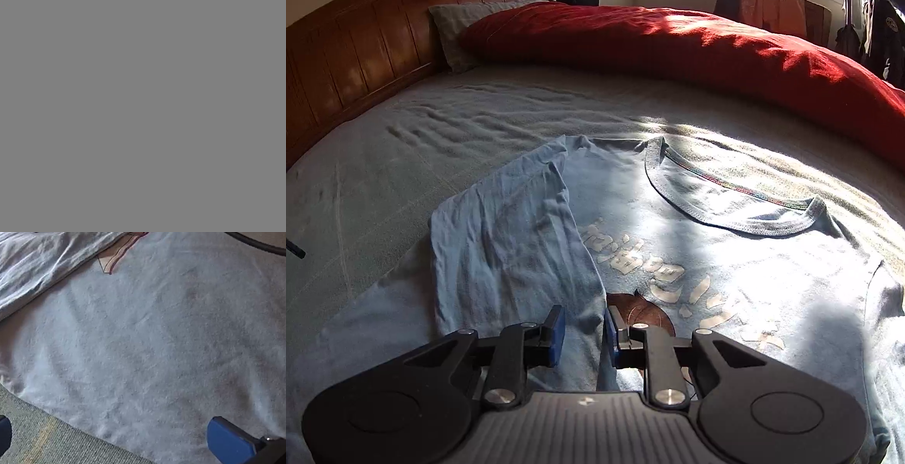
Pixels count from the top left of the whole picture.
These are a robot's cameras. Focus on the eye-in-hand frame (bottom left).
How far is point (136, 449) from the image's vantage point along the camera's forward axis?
0.19 meters

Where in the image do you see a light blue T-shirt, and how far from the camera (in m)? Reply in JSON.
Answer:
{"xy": [174, 326], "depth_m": 0.220}

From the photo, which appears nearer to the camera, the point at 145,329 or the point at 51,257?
the point at 145,329

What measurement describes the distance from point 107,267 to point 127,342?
0.07 meters

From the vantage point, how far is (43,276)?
248 mm

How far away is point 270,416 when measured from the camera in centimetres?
19.3

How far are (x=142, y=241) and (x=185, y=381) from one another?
0.13 m

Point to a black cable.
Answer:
[234, 233]

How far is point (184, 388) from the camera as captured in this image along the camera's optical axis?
202mm

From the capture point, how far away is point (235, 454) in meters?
0.12

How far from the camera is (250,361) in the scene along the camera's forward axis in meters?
0.21

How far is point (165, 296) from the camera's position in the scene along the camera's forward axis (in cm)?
23.1

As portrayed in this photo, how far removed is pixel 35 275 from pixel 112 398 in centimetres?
13.5

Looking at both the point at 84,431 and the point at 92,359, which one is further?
the point at 92,359

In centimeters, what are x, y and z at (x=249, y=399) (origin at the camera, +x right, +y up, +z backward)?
(7.4, -3.5, -19.8)

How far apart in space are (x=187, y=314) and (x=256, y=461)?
6.04 inches

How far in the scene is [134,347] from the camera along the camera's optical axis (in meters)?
0.22

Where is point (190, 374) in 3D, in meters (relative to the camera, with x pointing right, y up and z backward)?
(0.033, -0.018, -0.205)

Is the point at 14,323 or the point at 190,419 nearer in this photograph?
the point at 190,419
